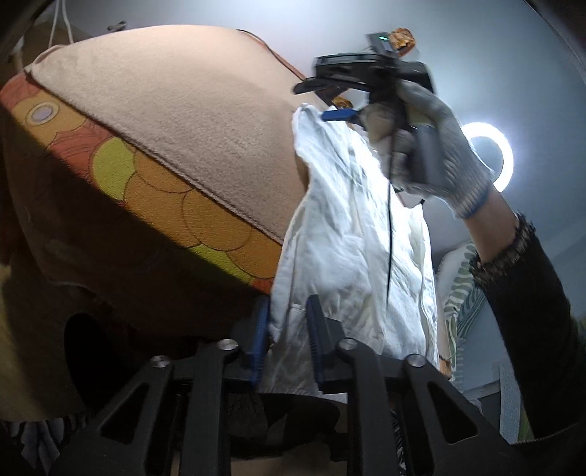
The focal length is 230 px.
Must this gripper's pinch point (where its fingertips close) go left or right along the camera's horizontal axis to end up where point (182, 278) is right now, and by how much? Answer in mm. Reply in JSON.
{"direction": "left", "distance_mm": 56}

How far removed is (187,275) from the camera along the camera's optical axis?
108mm

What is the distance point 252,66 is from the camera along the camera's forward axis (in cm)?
26.3

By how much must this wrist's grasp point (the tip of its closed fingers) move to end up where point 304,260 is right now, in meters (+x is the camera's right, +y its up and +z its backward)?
(0.010, 0.023, -0.012)

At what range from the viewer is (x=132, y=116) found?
0.095 metres

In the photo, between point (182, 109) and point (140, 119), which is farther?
point (182, 109)

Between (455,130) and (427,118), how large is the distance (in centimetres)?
2.9

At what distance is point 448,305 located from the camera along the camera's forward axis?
0.806m

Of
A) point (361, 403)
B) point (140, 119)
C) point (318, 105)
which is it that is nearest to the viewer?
point (361, 403)

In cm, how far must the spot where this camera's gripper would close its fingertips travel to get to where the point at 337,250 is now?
6.2

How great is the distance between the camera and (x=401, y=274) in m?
0.289

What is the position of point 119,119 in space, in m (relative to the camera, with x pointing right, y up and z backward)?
(-0.099, 0.072, -0.088)

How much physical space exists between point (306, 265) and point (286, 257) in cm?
1.4

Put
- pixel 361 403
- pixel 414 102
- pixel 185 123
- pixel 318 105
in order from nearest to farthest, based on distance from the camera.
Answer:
pixel 361 403
pixel 185 123
pixel 414 102
pixel 318 105

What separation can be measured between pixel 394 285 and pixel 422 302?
0.141 m

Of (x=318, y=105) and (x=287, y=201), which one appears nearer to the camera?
(x=287, y=201)

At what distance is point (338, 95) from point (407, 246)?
0.478m

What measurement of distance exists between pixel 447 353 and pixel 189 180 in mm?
799

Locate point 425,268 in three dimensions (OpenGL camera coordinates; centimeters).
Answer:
(29.3, -5.6, -41.8)

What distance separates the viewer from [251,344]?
77 mm

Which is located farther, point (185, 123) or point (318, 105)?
point (318, 105)

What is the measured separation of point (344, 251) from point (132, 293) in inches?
6.11

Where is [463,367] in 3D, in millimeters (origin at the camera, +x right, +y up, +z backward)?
(1019, -732, -866)

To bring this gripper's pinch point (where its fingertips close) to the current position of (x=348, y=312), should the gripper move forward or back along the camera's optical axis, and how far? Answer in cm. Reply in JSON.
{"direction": "forward", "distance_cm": 2.5}

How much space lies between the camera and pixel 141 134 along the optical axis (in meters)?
0.098

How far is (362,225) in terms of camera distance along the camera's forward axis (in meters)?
0.238

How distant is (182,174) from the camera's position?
11.0 centimetres
